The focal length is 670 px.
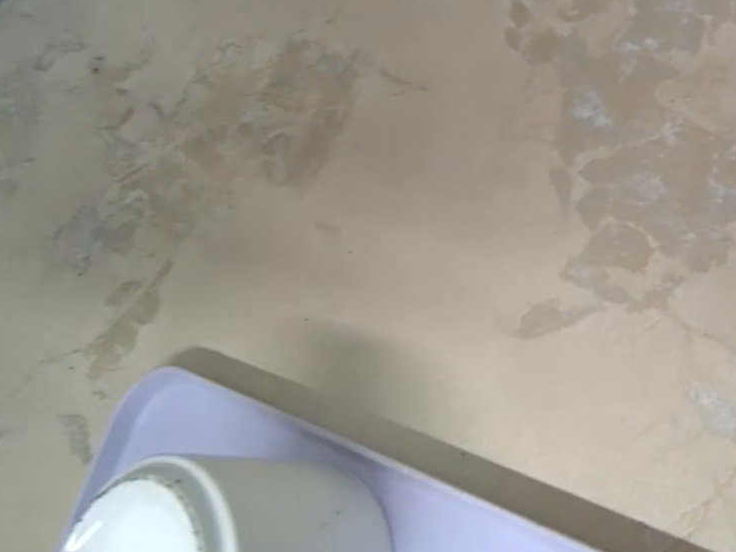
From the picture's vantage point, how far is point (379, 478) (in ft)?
0.967

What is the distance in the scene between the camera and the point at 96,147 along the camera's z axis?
51.1 cm

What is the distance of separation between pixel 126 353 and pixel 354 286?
151 millimetres

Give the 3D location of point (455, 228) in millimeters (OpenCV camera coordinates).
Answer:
(41, -20, 310)

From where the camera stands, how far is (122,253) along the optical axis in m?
0.458

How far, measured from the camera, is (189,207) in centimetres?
43.2

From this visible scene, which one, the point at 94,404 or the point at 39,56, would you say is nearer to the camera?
the point at 94,404

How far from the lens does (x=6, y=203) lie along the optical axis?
0.554 metres

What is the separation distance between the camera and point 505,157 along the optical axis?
0.996 feet

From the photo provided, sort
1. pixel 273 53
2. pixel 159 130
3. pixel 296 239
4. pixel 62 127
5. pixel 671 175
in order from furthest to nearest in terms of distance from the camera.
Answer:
pixel 62 127, pixel 159 130, pixel 273 53, pixel 296 239, pixel 671 175

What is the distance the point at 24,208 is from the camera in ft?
1.769

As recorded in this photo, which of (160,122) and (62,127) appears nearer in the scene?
(160,122)

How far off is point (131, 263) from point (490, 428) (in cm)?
25.7

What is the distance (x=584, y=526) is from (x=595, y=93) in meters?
0.168

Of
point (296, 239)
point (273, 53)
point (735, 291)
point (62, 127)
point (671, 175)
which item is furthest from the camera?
point (62, 127)

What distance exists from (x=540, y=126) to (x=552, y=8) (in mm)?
60

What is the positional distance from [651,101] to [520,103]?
6.5cm

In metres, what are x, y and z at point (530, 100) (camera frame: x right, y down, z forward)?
(0.075, -0.076, 0.303)

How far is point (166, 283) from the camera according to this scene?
16.72 inches

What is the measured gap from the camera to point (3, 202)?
558 mm

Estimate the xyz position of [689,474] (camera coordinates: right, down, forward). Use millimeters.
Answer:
(111, 65, 218)

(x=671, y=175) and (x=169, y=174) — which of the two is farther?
(x=169, y=174)

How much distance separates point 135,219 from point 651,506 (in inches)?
13.53
